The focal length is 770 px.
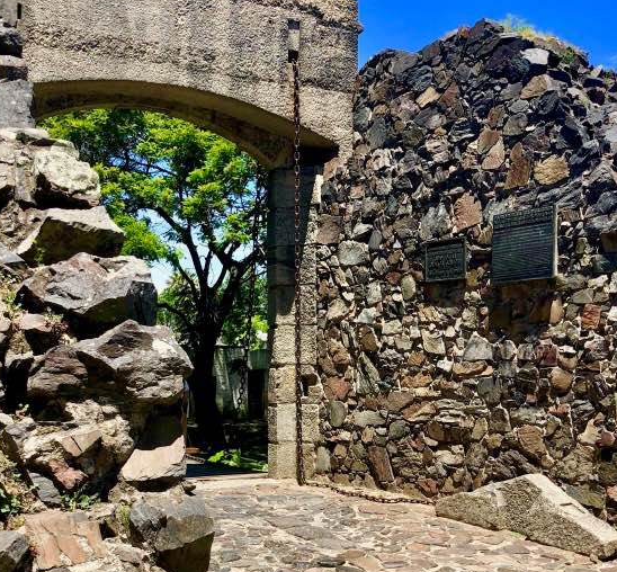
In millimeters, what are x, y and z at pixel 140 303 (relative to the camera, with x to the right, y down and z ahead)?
(-721, 74, 3274)

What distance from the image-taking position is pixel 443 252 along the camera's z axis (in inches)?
278

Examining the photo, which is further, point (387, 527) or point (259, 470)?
point (259, 470)

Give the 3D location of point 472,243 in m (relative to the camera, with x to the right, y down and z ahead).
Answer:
(1.45, -0.38, 6.84)

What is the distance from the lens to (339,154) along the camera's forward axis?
8.52m

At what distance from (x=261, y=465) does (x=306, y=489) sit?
3029mm

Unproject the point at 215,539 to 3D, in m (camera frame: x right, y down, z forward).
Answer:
(-0.67, 1.83, 5.60)

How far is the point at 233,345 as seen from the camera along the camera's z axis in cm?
1528

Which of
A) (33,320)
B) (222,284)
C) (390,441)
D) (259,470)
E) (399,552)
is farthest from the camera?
(222,284)

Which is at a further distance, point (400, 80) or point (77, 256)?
point (400, 80)

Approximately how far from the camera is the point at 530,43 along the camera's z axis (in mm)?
6596

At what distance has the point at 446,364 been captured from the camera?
276 inches

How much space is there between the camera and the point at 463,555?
5.39 metres

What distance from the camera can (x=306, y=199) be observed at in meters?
8.77

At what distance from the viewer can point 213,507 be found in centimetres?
683

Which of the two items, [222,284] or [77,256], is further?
[222,284]

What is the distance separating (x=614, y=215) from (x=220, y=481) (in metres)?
4.85

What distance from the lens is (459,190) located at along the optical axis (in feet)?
22.9

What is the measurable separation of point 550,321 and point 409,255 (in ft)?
5.78

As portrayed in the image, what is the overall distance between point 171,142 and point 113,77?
600 cm

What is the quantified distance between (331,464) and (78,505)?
5.62 m

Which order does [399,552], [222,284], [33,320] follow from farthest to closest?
[222,284], [399,552], [33,320]

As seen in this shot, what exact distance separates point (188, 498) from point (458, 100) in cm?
514
